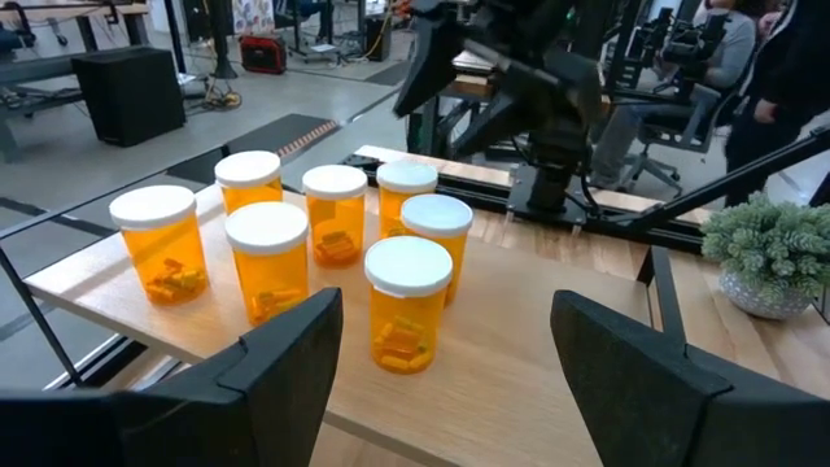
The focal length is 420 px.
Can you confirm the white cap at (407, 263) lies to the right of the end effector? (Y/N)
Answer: N.
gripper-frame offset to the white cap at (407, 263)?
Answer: Left: 15 millimeters; down: 30 millimeters; forward: 98 millimeters.
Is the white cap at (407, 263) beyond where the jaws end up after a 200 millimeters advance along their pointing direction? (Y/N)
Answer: N.
